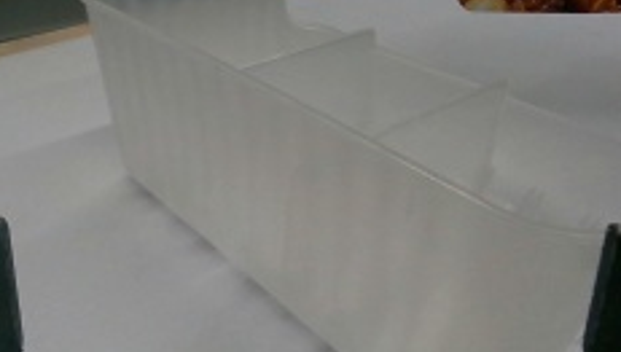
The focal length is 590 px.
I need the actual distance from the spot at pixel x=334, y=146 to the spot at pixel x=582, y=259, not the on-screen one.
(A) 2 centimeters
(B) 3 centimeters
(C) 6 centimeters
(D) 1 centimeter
C
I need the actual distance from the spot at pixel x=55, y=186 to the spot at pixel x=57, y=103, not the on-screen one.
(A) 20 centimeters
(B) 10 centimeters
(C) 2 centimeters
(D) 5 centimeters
B
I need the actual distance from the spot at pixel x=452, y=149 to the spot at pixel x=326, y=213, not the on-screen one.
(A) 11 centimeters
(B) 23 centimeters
A
